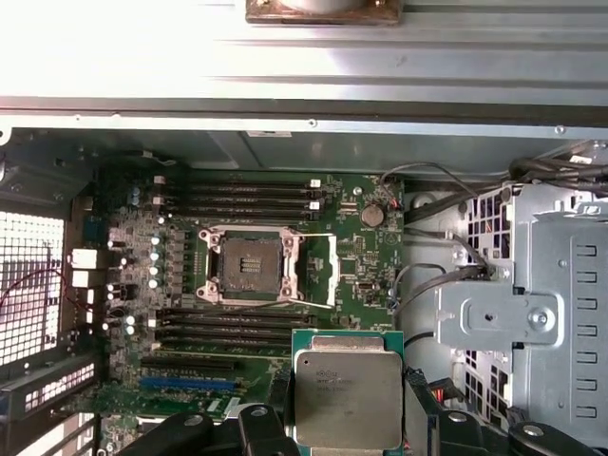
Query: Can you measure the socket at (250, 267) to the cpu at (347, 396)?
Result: around 0.223 m
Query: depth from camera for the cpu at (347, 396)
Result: around 0.149 m
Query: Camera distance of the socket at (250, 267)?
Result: around 0.359 m
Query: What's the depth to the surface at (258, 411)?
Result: around 0.109 m
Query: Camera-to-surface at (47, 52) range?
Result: around 0.402 m
